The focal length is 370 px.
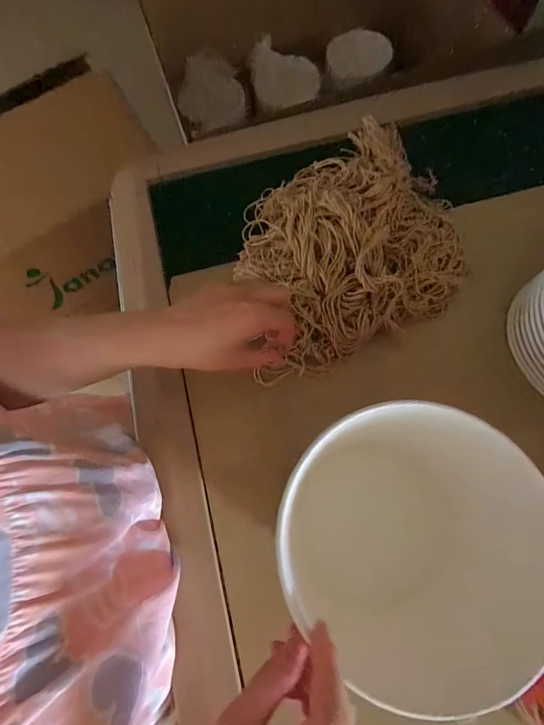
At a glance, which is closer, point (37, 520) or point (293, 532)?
point (37, 520)

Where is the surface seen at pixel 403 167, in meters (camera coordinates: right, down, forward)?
(0.147, -0.219, 0.420)

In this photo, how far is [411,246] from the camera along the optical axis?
1.264 feet

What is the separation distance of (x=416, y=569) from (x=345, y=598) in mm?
62

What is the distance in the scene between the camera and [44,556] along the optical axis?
0.710 feet

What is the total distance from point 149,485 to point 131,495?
1.14 inches

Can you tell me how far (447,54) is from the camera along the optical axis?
438 mm

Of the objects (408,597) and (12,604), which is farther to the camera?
(408,597)

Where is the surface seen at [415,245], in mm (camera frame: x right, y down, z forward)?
(148, -121, 385)

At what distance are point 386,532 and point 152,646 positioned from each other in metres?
0.199

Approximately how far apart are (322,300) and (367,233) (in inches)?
3.10

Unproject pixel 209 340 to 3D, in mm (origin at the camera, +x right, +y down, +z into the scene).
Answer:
(-49, -17, 291)

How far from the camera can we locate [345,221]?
0.359m

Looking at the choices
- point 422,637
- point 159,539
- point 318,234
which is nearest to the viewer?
point 422,637

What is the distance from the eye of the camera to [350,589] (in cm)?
30.6

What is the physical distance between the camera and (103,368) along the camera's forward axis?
29.3 cm

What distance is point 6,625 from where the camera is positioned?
0.189 metres

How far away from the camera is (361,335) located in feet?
1.193

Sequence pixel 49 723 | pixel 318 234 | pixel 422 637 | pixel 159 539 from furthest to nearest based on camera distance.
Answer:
1. pixel 318 234
2. pixel 159 539
3. pixel 422 637
4. pixel 49 723

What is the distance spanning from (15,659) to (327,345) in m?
0.306

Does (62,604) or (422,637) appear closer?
(62,604)

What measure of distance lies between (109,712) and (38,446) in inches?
6.39

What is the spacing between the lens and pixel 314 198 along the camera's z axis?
390mm
